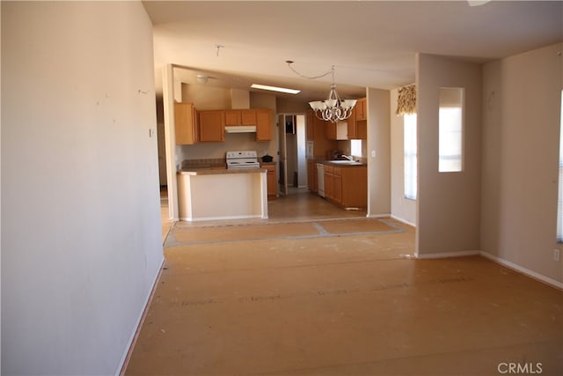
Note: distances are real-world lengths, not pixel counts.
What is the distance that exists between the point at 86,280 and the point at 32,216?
61 cm

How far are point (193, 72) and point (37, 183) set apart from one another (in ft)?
21.9

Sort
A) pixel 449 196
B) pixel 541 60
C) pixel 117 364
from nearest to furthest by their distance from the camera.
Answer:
pixel 117 364, pixel 541 60, pixel 449 196

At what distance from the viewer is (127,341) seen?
9.32 ft

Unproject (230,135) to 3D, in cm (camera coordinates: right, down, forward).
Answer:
(-123, -126, 1005)

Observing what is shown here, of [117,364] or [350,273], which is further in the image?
[350,273]

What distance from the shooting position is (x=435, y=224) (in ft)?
16.1

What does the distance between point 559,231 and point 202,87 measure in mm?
7978

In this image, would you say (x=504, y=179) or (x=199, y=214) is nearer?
(x=504, y=179)

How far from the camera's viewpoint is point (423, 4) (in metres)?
3.11

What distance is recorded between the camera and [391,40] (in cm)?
416

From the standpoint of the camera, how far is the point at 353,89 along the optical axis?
8.02 metres

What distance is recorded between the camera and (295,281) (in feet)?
13.8

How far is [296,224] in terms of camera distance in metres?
6.95

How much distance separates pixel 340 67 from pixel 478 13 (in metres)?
2.68

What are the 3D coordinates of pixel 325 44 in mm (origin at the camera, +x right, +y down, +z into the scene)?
(479, -1547, 4535)

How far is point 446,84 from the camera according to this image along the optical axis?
4.76 m

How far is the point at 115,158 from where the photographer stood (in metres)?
2.70

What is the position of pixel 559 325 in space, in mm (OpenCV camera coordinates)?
(2053, 1015, 3109)

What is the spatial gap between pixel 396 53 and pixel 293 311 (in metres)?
3.06

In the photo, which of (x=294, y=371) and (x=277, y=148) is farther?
(x=277, y=148)

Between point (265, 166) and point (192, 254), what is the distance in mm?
4665

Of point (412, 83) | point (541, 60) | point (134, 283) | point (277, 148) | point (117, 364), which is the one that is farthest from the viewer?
point (277, 148)
